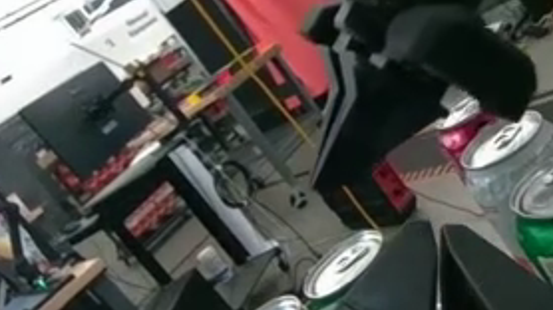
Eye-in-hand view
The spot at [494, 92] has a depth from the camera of 251 mm.
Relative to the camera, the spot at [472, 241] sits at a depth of 93 mm.
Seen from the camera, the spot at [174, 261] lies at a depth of 3719 mm.
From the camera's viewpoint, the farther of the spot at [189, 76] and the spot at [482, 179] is the spot at [189, 76].
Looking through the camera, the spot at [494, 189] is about 343 mm away.
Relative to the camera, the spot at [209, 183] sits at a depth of 3598 mm.
